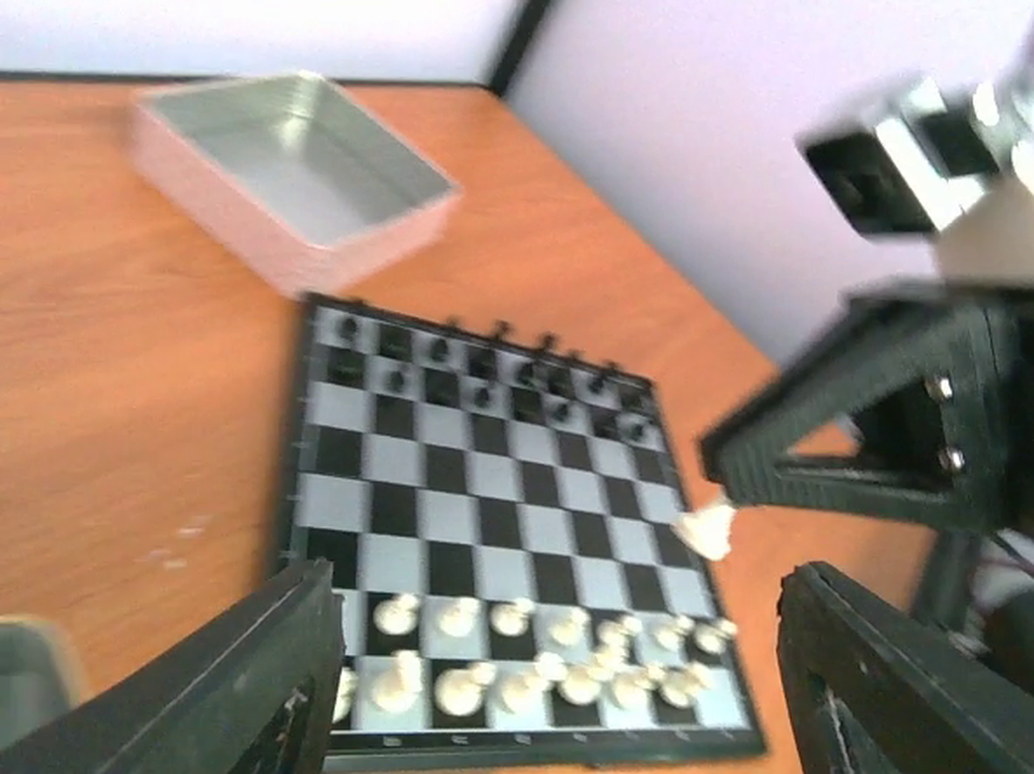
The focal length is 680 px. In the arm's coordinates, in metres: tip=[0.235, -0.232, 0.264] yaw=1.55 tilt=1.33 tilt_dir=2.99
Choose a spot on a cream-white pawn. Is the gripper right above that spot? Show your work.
Cream-white pawn: at (459, 687)
Going straight down, the gripper lands: below the image
Error right in the image ≈ 0.067 m
Error up in the image ≈ 0.090 m
Image right, in the arm's axes = (cos(yaw), sin(yaw)) = (cos(1.55), sin(1.55)) = (0.021, 1.000)
Image up, in the arm's axes = (-sin(yaw), cos(yaw)) = (-1.000, 0.021)
Move = error right · image right + error up · image up = 0.067 · (0.021, 1.000) + 0.090 · (-1.000, 0.021) = (-0.089, 0.069) m
Target = tip + move = (0.235, -0.232) + (-0.089, 0.069) = (0.146, -0.163) m
Length of the move = √((-0.089)² + 0.069²) = 0.113 m
Lined up (within 0.02 m)? 0.113 ≥ 0.02, so no
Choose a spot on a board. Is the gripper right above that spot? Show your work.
Board: at (440, 495)
Going straight down, the gripper lands: below the image
Error right in the image ≈ 0.045 m
Error up in the image ≈ 0.196 m
Image right, in the arm's axes = (cos(yaw), sin(yaw)) = (cos(1.55), sin(1.55)) = (0.021, 1.000)
Image up, in the arm's axes = (-sin(yaw), cos(yaw)) = (-1.000, 0.021)
Move = error right · image right + error up · image up = 0.045 · (0.021, 1.000) + 0.196 · (-1.000, 0.021) = (-0.195, 0.049) m
Target = tip + move = (0.235, -0.232) + (-0.195, 0.049) = (0.040, -0.183) m
Length of the move = √((-0.195)² + 0.049²) = 0.201 m
Lined up (within 0.02 m)? 0.201 ≥ 0.02, so no
